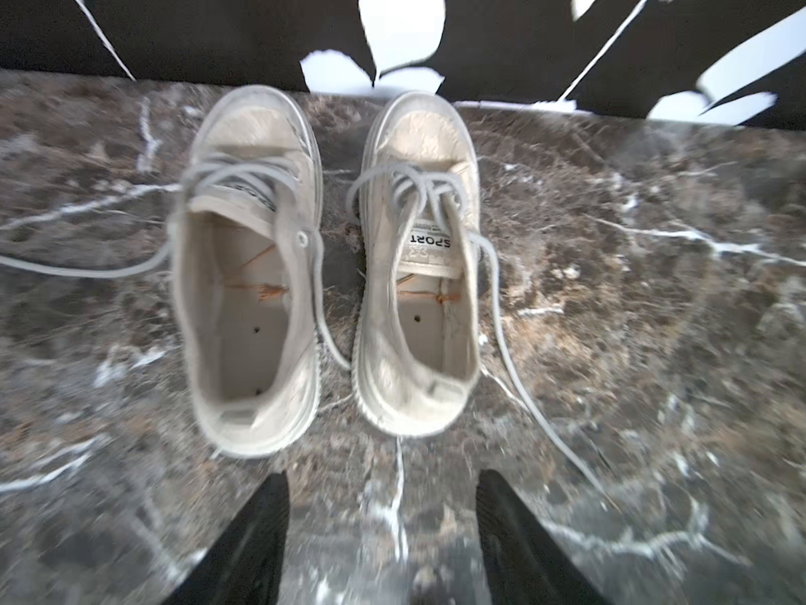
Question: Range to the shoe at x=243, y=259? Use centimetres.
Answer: 24.5 centimetres

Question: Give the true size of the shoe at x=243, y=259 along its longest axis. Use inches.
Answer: 9.5 inches

